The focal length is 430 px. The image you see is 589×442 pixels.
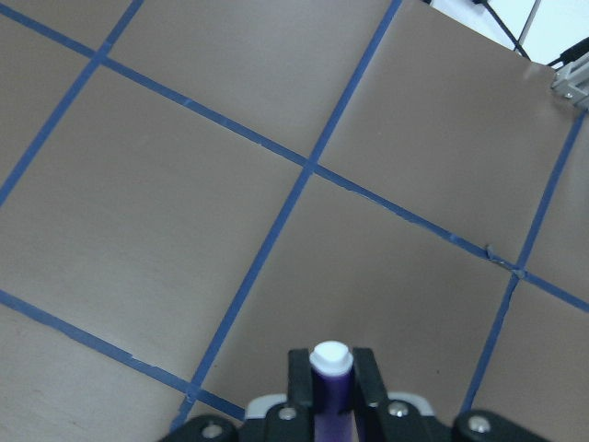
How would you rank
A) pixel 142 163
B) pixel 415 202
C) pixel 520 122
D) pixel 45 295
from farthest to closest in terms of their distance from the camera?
pixel 520 122 > pixel 415 202 > pixel 142 163 > pixel 45 295

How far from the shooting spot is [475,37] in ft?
1.657

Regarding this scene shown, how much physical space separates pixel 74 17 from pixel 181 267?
287 millimetres

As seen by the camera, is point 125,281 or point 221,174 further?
point 221,174

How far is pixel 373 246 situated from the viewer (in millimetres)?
429

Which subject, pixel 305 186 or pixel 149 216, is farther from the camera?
pixel 305 186

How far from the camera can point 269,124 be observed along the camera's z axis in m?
0.444

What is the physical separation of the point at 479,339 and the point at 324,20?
14.95 inches

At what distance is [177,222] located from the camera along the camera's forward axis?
40.8 cm

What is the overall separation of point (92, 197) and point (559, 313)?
1.572 ft

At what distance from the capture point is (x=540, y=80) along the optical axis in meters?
0.499

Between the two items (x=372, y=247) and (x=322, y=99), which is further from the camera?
(x=322, y=99)

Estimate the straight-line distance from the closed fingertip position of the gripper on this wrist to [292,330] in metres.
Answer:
0.243

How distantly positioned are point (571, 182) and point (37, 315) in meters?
0.558

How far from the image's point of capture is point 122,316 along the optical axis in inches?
15.02

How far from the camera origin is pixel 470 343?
0.419 metres

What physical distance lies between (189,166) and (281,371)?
215 millimetres

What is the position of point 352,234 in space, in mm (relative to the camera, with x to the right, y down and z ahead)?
(56, 12, 429)

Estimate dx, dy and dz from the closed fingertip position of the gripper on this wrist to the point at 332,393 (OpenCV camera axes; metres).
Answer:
(-0.002, -0.006, -0.031)

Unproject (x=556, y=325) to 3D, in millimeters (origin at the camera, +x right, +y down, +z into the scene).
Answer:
(265, 105, 436)

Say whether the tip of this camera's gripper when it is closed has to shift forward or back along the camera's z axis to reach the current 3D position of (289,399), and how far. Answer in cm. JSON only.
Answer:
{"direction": "back", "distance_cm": 4.3}

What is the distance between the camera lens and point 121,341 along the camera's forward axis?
0.377m

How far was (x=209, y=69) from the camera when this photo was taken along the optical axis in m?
0.450

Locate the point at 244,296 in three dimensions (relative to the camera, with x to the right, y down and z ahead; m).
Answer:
(-0.049, 0.070, 0.400)

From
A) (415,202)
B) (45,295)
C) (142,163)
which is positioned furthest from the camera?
(415,202)

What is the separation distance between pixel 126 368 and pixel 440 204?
34.2 cm

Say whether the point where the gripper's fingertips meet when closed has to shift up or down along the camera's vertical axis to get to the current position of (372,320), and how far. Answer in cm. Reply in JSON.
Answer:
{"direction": "down", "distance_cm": 3.7}
